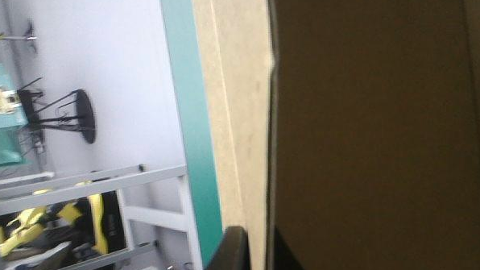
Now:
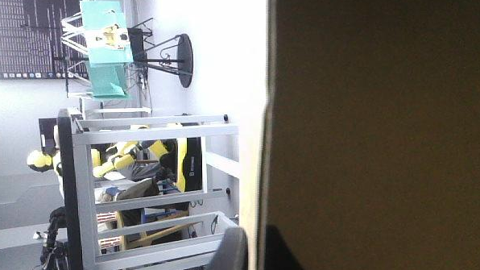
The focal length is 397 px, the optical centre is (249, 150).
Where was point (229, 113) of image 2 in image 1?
[144, 162]
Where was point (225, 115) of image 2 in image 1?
[140, 165]
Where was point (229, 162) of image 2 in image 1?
[153, 212]
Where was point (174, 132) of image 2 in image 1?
[86, 189]
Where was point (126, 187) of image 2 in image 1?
[37, 262]
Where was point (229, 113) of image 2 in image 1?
[143, 162]
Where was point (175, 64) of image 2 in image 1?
[75, 121]
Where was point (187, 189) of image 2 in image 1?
[110, 251]
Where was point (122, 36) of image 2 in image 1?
[9, 99]
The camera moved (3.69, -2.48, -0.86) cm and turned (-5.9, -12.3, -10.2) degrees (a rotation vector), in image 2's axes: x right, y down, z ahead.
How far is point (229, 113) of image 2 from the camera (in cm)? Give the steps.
Same point in image 1: (144, 162)
Lens distortion: small
With the camera's turn undone = (144, 162) rotated by (5.9, 12.3, 10.2) degrees = (234, 111)
Disparity in x = 234 - 229 = 5 px, too small to triangulate
Depth by eye ≈ 256.7 cm
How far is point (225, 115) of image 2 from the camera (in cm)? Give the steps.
Same point in image 1: (140, 165)
Lens distortion: small
With the camera's turn undone = (140, 165) rotated by (5.9, 12.3, 10.2) degrees = (230, 113)
Disparity in x = 230 - 225 = 5 px, too small to triangulate
Depth by eye ≈ 263.8 cm
